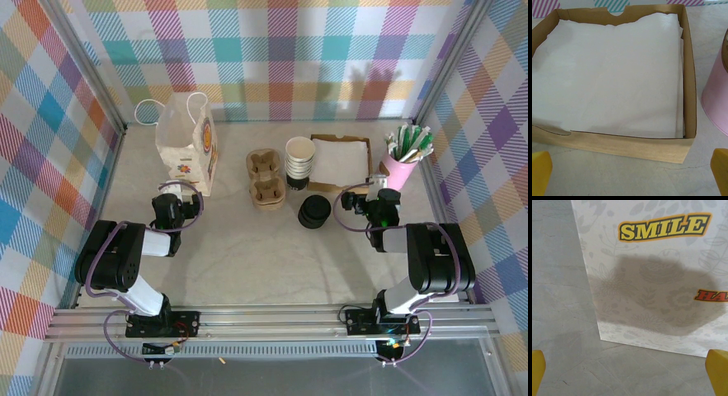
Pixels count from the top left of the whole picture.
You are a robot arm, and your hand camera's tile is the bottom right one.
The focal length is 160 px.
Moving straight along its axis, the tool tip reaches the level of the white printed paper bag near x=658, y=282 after 0.007m.
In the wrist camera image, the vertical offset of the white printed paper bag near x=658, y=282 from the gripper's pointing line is 0.045m up.
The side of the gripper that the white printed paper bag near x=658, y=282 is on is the right.
